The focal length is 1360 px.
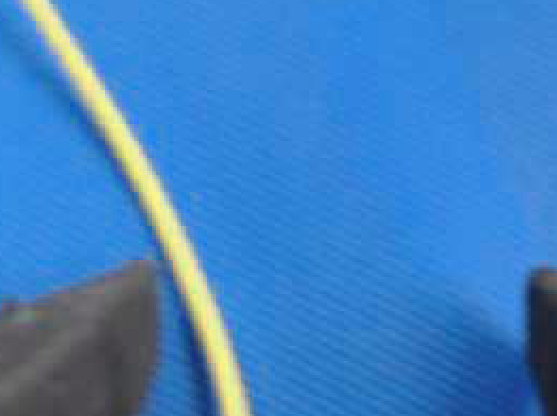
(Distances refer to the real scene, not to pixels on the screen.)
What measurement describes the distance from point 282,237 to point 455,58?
35mm

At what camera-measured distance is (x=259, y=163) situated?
0.171 m

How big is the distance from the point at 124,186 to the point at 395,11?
0.044 meters

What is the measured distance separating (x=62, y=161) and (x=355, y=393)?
0.046 meters

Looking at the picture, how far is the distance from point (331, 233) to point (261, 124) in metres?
0.017

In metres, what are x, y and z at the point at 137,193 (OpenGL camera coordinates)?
(-0.017, 0.002, -0.167)

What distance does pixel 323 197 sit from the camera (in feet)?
0.557

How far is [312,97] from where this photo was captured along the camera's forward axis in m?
0.175

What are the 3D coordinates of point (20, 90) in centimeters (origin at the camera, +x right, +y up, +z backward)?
(-3.3, 1.5, -17.3)

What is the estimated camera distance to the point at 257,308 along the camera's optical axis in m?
0.163

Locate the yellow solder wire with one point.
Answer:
[163,220]

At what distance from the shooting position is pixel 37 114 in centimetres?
17.2

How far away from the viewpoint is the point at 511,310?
165 mm

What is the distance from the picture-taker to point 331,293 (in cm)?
16.5

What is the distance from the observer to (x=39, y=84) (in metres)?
0.174
